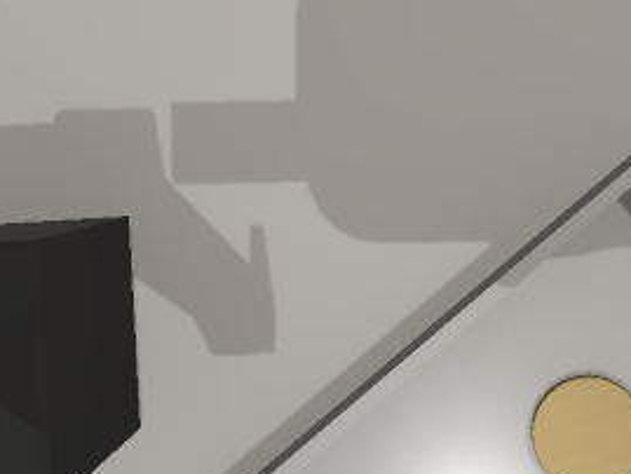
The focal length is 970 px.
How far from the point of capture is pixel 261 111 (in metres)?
0.185

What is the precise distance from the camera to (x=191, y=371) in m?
0.193

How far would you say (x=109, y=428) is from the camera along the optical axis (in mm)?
179

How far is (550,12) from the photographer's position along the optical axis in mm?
174

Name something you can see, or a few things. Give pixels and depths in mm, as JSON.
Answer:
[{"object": "coin", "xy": [587, 432], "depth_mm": 177}]

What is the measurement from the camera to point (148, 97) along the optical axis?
0.618ft
